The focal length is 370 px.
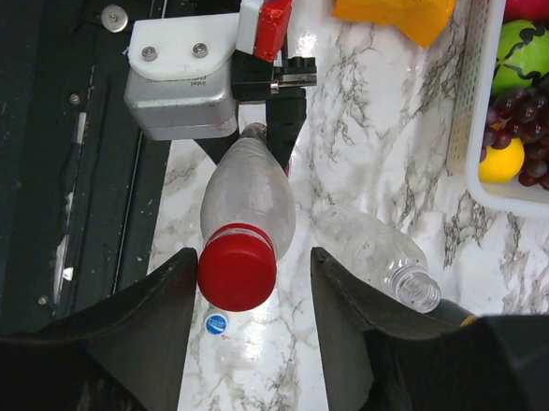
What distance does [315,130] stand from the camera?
0.45 metres

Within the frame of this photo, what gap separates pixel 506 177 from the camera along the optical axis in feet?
1.38

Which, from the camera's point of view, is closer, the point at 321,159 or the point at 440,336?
the point at 440,336

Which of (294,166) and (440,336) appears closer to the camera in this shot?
(440,336)

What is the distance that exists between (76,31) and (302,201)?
32.5 centimetres

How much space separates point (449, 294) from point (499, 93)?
0.26 metres

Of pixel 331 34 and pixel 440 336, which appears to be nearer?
pixel 440 336

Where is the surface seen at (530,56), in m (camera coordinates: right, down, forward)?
(0.266, -0.155, 0.382)

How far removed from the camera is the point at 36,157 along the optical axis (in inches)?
16.30

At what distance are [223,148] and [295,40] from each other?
26.4 cm

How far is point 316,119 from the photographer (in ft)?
1.48

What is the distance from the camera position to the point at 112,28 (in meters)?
0.41

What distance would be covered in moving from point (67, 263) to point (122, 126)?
6.97 inches

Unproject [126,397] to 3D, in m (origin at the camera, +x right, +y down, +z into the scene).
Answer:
(-0.030, 0.040, 0.074)

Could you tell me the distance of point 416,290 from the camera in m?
0.27

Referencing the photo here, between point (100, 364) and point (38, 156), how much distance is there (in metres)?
0.43

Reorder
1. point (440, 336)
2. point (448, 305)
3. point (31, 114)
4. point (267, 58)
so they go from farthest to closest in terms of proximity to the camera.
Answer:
point (448, 305)
point (31, 114)
point (267, 58)
point (440, 336)

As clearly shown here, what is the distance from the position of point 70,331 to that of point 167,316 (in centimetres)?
3.5

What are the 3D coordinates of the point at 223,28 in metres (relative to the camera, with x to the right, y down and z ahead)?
(-0.020, -0.069, 0.143)

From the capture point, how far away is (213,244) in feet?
0.48

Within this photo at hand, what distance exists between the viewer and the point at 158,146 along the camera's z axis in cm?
43.5

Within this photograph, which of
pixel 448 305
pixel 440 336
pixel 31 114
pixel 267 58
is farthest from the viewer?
pixel 448 305

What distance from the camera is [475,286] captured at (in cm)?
49.7
